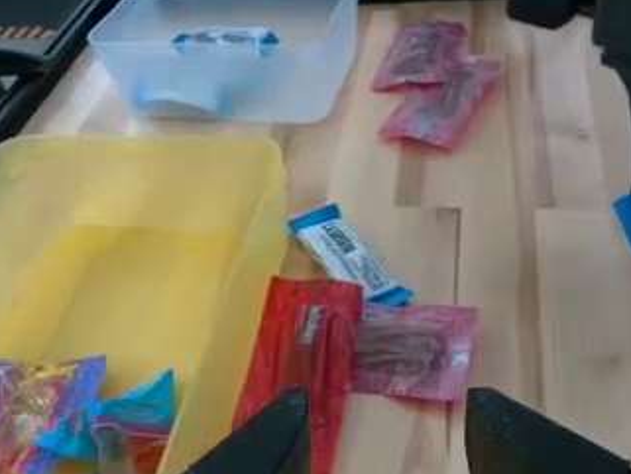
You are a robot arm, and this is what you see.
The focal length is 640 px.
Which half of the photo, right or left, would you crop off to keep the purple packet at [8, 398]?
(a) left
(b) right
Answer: b
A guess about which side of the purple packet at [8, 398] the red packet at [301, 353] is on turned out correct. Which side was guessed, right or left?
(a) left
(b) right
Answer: b
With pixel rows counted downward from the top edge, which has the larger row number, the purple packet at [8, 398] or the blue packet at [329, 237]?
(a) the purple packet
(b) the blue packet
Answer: a
